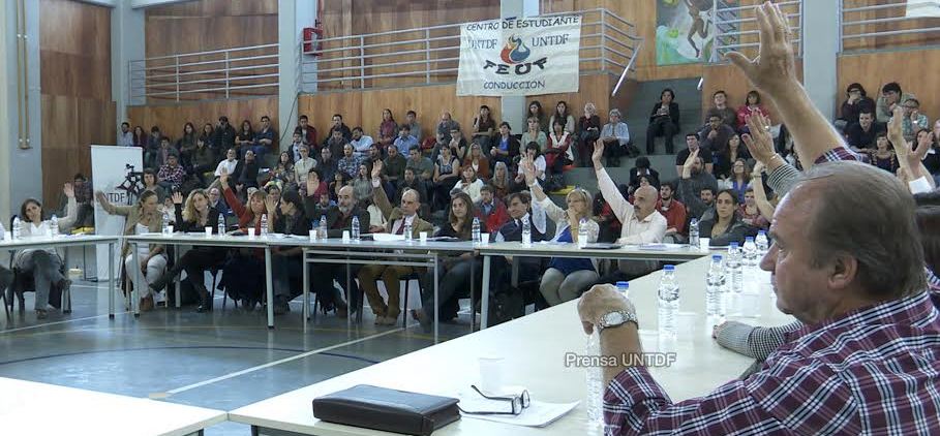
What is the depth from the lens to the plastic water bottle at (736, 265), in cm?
360.2
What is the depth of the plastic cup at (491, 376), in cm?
186.5
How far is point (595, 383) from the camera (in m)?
1.793
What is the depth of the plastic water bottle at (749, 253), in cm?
441.4
